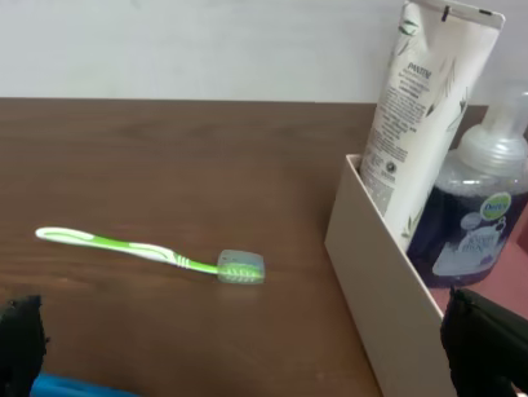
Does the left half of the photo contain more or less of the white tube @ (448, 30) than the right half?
less
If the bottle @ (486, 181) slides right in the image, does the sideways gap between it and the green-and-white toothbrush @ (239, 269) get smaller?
no
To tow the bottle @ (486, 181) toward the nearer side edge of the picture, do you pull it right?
yes
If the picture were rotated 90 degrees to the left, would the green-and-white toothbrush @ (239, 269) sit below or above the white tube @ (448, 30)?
below
